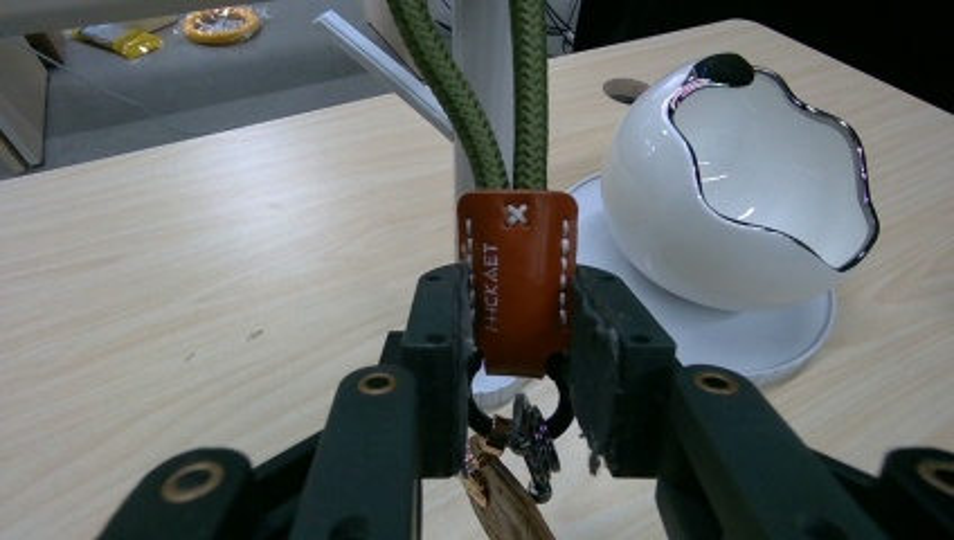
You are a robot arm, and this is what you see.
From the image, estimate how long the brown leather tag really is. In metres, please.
approximately 0.040 metres
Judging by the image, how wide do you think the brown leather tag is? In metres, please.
approximately 0.021 metres
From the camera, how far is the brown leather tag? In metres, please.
approximately 0.100 metres
